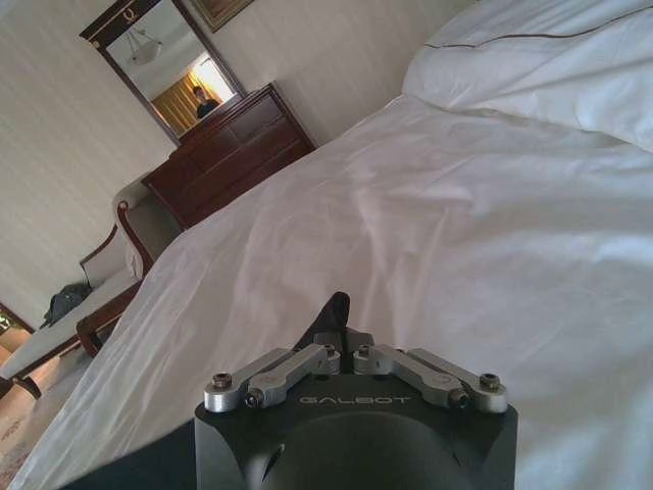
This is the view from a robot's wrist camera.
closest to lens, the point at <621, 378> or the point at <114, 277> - The point at <621, 378>
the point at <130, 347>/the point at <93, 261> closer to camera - The point at <130, 347>
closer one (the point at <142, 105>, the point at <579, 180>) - The point at <579, 180>
